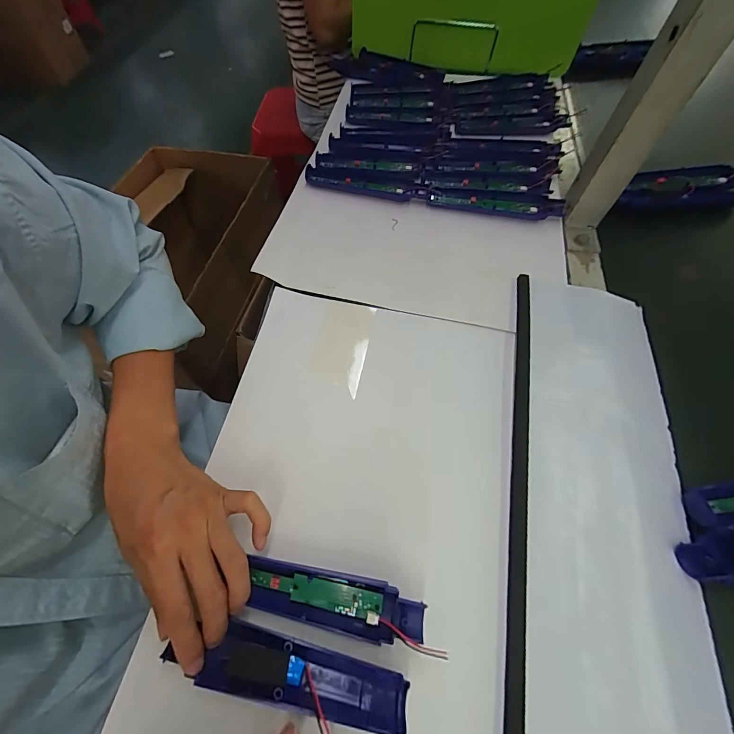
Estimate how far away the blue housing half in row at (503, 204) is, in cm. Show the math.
Edge pixels: (426, 200), (563, 209)
Actual span ≈ 18.3 cm
Span in the image = √((563 − 426)² + (209 − 200)²) = 137 px
Focal length ≈ 360 px
Distance = focal length × actual span ÷ span in the image = 360 × 18.3 ÷ 137 = 48.1 cm
